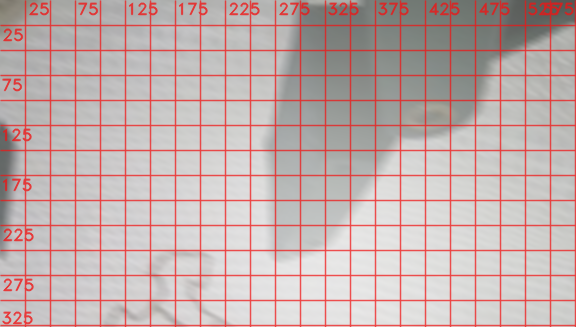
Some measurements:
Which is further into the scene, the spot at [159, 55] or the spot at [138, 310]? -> the spot at [138, 310]
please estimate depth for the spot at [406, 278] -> ~0.187 m
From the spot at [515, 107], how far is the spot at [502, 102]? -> ~0.003 m
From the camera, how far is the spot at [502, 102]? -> ~0.141 m
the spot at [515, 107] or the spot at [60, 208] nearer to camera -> the spot at [515, 107]
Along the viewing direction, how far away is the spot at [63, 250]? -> ~0.175 m
